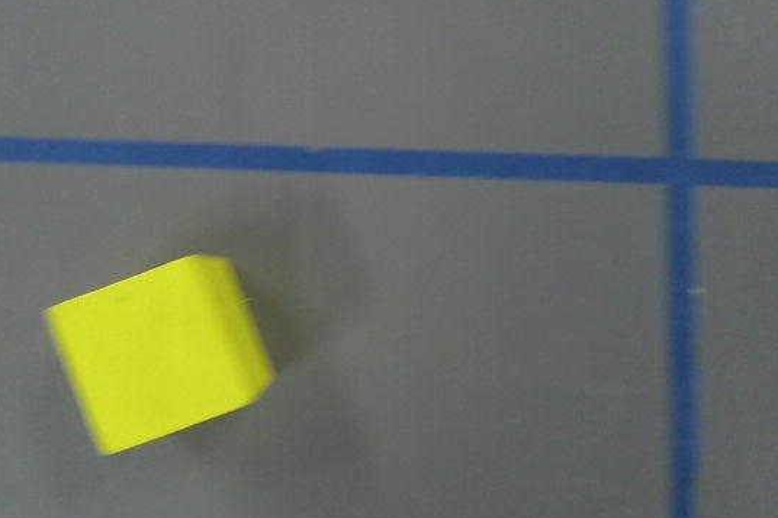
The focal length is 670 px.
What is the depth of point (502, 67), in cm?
25.4
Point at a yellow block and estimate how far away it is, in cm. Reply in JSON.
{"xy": [161, 346], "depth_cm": 20.8}
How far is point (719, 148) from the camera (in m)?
0.249
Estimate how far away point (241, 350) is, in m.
0.219
